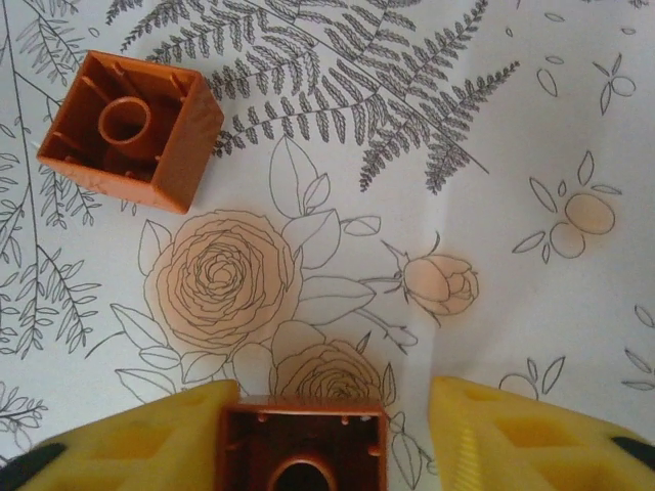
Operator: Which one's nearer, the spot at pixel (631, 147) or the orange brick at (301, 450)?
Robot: The orange brick at (301, 450).
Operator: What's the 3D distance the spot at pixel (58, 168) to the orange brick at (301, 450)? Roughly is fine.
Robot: 9 centimetres.
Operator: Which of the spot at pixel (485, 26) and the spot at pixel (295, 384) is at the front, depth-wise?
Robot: The spot at pixel (295, 384).
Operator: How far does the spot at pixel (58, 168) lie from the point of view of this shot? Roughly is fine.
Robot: 10 centimetres.
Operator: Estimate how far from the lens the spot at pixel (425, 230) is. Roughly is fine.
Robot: 11 centimetres.
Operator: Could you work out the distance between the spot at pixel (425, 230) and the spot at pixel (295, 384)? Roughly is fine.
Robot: 5 centimetres.
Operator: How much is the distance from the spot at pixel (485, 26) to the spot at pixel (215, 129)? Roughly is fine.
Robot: 9 centimetres.
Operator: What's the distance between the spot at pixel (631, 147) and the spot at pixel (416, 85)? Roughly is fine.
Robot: 6 centimetres.
